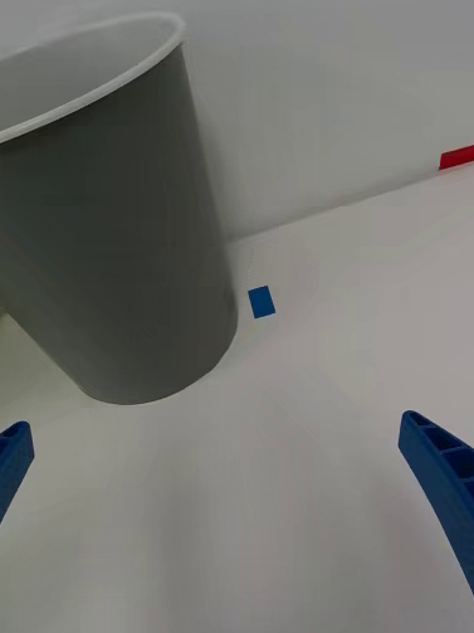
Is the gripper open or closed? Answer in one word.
Open
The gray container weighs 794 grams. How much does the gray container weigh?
794 grams
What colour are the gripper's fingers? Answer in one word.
Blue
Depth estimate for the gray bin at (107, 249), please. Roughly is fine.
280 mm.
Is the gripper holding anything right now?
No, nothing is held.
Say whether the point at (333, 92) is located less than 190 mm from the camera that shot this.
No.
